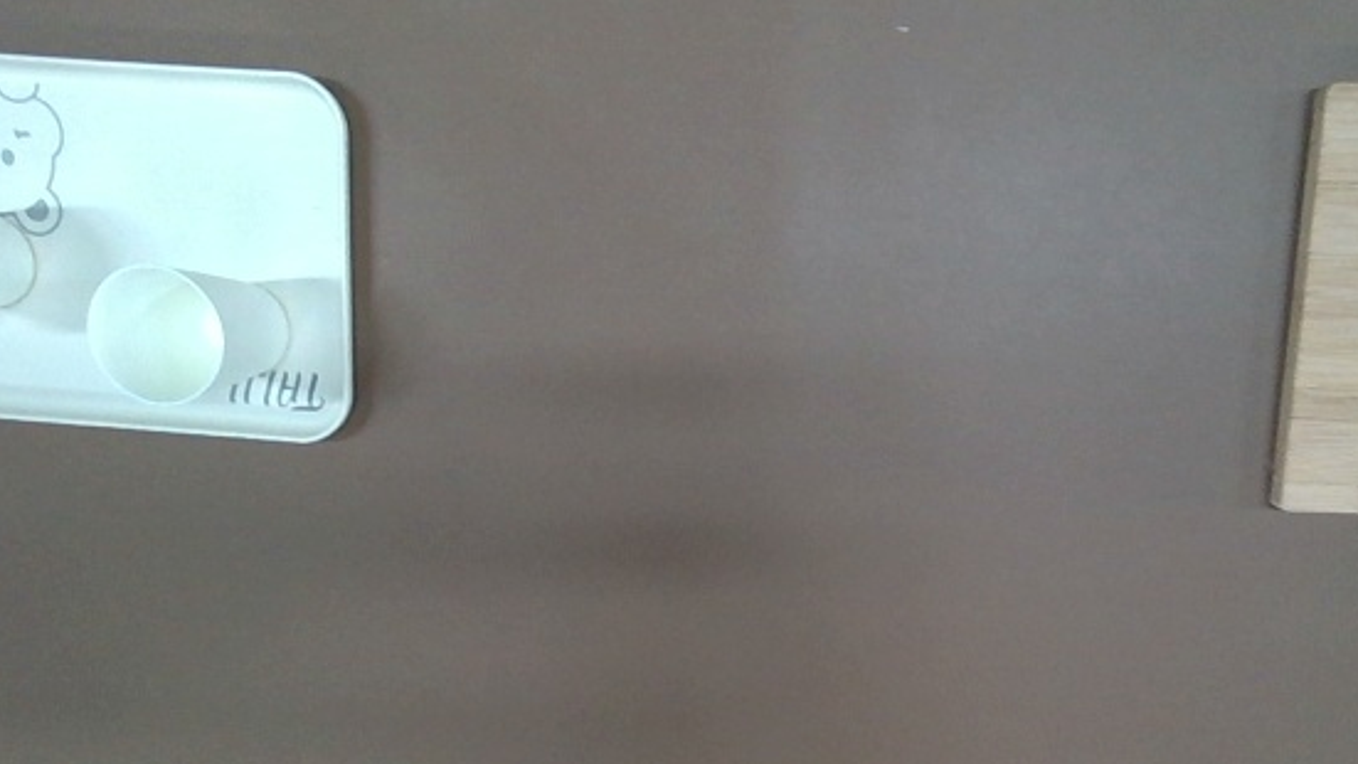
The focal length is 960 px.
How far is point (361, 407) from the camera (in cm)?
59.8
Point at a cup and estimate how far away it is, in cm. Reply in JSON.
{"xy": [171, 331], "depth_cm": 55.3}
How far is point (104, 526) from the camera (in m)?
0.625
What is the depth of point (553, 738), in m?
0.631
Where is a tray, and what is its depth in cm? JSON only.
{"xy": [126, 163], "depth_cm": 57.5}
